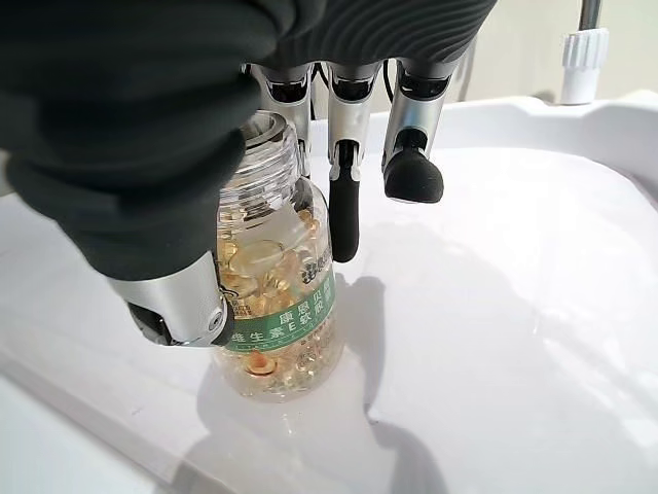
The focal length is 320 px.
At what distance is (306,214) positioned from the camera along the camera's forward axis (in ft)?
0.338

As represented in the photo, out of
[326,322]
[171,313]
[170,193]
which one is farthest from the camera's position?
[326,322]

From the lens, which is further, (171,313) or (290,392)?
(290,392)

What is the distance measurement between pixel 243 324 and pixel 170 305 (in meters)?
0.041

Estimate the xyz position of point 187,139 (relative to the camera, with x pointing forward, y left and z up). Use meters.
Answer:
(0.044, 0.019, 0.015)

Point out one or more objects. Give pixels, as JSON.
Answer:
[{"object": "clear medicine bottle", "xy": [275, 308]}]

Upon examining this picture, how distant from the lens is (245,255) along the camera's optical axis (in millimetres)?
95

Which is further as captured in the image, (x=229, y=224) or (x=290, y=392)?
(x=290, y=392)

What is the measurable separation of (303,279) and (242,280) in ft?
0.066

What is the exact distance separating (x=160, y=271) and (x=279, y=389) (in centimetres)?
8.6

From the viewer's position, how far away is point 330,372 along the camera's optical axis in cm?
13.4

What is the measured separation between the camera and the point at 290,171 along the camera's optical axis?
0.097 m

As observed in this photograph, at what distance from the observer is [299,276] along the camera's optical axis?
0.104m

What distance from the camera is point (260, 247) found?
0.096 metres

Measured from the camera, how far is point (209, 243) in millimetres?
62

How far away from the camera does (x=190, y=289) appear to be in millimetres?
66

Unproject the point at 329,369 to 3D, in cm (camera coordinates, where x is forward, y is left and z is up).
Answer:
(13.3, -0.3, -5.0)

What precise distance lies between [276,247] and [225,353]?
4.7 cm
